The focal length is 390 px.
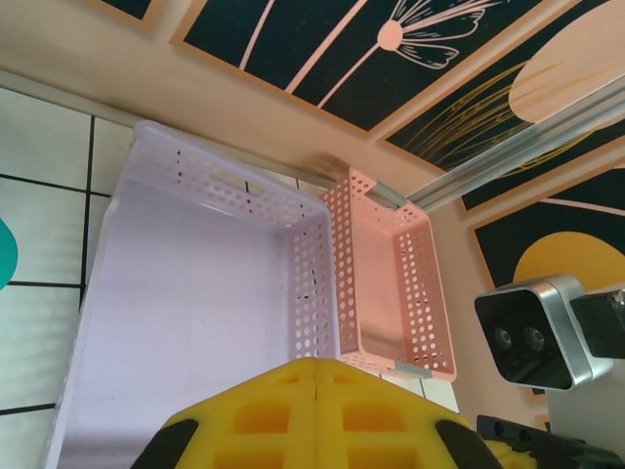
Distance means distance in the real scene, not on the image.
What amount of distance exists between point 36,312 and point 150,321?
0.313ft

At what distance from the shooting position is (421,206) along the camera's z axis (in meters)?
0.838

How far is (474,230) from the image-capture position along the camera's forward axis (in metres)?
0.764

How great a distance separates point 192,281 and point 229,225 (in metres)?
0.096

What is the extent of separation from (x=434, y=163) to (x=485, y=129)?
0.110 m

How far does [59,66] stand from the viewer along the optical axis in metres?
0.405

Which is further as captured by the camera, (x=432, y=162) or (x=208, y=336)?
(x=432, y=162)

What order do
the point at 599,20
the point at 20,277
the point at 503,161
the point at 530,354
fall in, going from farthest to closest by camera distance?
the point at 503,161 → the point at 599,20 → the point at 20,277 → the point at 530,354

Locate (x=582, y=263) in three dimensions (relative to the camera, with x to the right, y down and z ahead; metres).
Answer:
(0.442, 0.043, 0.622)

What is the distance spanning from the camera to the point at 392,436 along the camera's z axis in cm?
6.0

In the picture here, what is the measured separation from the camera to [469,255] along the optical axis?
76.2 cm

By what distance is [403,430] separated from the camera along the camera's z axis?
6.4 centimetres

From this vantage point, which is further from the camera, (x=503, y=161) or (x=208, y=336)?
(x=503, y=161)

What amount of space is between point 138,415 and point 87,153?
0.881 feet

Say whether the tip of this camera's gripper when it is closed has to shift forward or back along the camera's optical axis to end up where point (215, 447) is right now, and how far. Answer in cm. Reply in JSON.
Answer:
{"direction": "back", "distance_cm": 3.5}

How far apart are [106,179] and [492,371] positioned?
0.688m

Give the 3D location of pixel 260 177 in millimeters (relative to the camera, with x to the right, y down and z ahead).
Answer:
(-58, -68, 447)

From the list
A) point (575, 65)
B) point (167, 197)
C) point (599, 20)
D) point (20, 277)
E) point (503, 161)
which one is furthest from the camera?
point (503, 161)

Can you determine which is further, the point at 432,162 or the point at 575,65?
the point at 432,162

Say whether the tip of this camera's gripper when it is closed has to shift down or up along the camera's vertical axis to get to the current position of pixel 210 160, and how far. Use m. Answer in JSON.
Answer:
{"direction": "up", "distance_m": 0.116}

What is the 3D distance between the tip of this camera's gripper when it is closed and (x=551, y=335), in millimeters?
106

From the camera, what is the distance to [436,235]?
820 mm

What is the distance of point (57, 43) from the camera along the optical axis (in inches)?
15.09

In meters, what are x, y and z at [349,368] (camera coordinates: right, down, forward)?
(0.008, 0.029, 0.084)

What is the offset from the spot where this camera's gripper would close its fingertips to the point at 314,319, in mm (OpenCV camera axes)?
(4, 65, 366)

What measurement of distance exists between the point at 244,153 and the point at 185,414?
0.550 metres

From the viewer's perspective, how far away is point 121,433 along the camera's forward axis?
0.326 m
